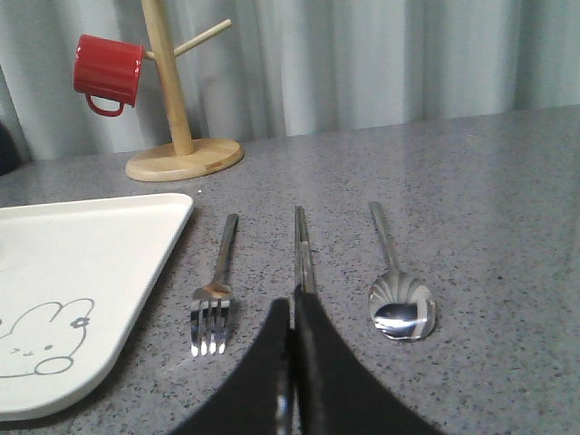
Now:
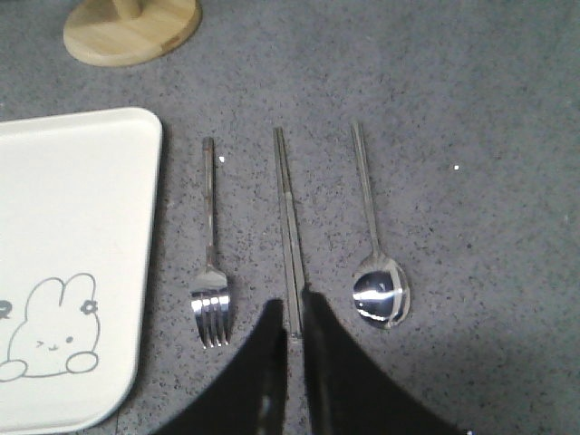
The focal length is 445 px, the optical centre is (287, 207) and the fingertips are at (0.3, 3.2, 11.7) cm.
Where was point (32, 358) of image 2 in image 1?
[1, 362]
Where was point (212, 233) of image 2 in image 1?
[224, 267]
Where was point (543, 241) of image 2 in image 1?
out of view
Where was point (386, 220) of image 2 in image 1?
[406, 261]
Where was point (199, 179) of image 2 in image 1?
[219, 239]
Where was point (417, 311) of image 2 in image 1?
[445, 327]
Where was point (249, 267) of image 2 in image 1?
[257, 295]
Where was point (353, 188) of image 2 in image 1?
[372, 241]
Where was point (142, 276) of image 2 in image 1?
[141, 297]
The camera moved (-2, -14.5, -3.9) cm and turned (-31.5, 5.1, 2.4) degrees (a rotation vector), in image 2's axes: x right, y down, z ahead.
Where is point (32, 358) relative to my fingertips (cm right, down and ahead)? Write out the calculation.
Match in image 1: (1, 362)
Lens distortion: small
Corrected for the turn = (1, 362) rotated by (31.5, -5.1, -2.4) degrees = (-43, 125)
Parallax in y = 125 - 358 = -233 px
Pixels from centre = 125 - 207 = -82 px
Depth = (focal length * move down - pixels from centre * move ahead) / parallax = (445 * (-14.5) - (-82) * (-3.9)) / (-233) = (-6452.5 - 319.8) / (-233) = -6772.3 / (-233) = 29.1 cm
Right of the camera ~ -16.5 cm
Down from the camera ~ 9.8 cm
From the fingertips = (right, down, depth) - fingertips = (-16.5, 9.8, 29.1) - (0.3, 3.2, 11.7) = (-16.8, 6.6, 17.4) cm
Between the fingers? no
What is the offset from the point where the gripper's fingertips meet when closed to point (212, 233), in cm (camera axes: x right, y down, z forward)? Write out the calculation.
Match in image 1: (224, 267)
Lens distortion: small
Corrected for the turn = (224, 267) rotated by (31.5, -5.1, -2.4) degrees = (172, 13)
Parallax in y = 13 - 233 = -220 px
Pixels from centre = 13 - 207 = -194 px
Depth = (focal length * move down - pixels from centre * move ahead) / parallax = (445 * (-14.5) - (-194) * (-3.9)) / (-220) = (-6452.5 - 756.6) / (-220) = -7209.1 / (-220) = 32.8 cm
Right of the camera = (x - centre x) * depth / focal length = (212 - 287) * 32.8 / 445 = -5.5 cm
Down from the camera = (y - centre y) * depth / focal length = (233 - 207) * 32.8 / 445 = 1.9 cm
From the fingertips = (right, down, depth) - fingertips = (-5.5, 1.9, 32.8) - (0.3, 3.2, 11.7) = (-5.8, -1.3, 21.1) cm
Between the fingers? no
